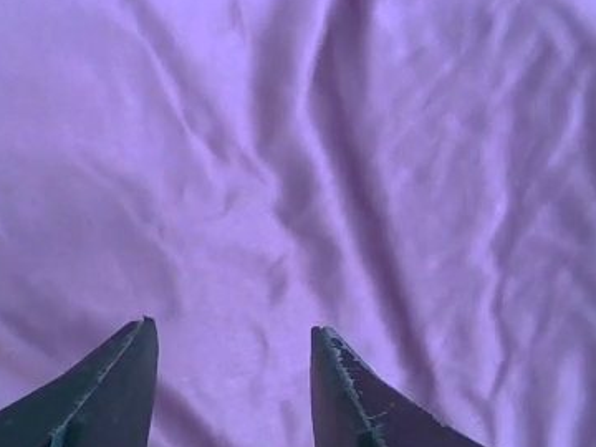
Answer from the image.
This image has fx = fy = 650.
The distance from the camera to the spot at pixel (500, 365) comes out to 29.2 centimeters.
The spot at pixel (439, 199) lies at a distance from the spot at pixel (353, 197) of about 4.1 centimeters.
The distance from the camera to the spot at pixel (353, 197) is 25.1 centimeters.
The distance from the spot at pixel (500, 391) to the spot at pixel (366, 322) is 8.1 centimeters.
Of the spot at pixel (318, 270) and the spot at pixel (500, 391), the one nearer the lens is the spot at pixel (318, 270).
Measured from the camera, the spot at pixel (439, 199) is 26.9 centimeters away.
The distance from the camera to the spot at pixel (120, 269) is 21.6 centimeters.
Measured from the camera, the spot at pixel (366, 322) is 26.0 centimeters away.
